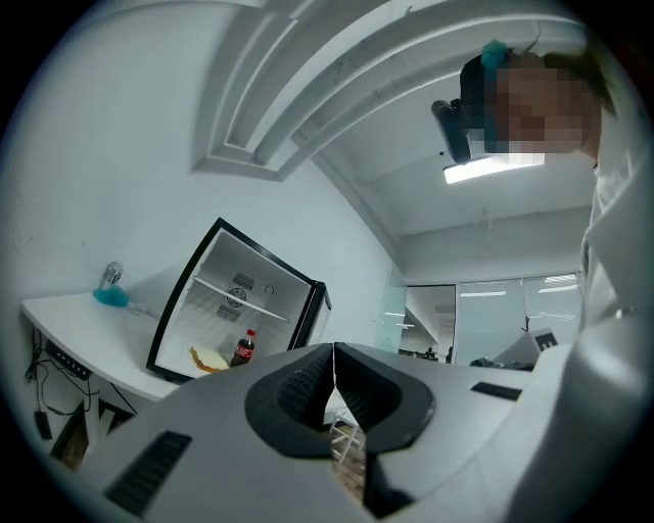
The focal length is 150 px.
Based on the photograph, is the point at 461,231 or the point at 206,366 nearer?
the point at 206,366

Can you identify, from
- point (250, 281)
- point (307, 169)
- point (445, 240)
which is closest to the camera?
point (250, 281)

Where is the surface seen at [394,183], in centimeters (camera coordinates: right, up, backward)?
(103.3, 125.9, -214.6)

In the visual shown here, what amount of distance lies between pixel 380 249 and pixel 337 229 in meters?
0.95

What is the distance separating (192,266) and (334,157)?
2122 mm

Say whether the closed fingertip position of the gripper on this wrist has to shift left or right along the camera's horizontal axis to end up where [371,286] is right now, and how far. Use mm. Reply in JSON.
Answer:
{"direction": "right", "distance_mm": 521}

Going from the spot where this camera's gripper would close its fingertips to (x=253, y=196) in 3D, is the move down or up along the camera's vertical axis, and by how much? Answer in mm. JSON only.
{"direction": "up", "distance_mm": 519}

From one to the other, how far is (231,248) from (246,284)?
7.35 inches

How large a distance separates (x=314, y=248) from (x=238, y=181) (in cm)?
77.0

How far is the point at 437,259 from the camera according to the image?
2473 millimetres

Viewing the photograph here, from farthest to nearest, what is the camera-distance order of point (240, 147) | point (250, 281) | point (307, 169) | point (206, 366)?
point (307, 169) > point (240, 147) > point (250, 281) > point (206, 366)

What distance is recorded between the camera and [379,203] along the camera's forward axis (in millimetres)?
2517

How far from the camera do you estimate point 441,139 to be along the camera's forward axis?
127.1cm

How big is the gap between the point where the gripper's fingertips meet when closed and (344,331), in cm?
145.2

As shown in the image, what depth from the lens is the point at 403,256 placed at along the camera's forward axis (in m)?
2.94

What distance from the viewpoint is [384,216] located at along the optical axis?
2.60 m

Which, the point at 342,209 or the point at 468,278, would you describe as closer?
the point at 342,209

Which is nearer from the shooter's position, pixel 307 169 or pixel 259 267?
pixel 259 267

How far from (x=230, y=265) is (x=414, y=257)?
10.003 ft

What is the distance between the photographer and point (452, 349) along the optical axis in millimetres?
1731

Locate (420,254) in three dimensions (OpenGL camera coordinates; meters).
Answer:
(1.779, 0.166, -2.734)

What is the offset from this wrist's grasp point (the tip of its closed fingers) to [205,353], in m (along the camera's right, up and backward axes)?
(-0.427, -0.256, -0.285)

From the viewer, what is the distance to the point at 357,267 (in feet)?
5.58

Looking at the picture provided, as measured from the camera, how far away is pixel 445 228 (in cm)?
249.8

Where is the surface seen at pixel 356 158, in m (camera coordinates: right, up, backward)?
(0.382, 1.478, -1.908)

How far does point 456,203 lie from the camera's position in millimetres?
1999

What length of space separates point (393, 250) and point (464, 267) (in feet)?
4.22
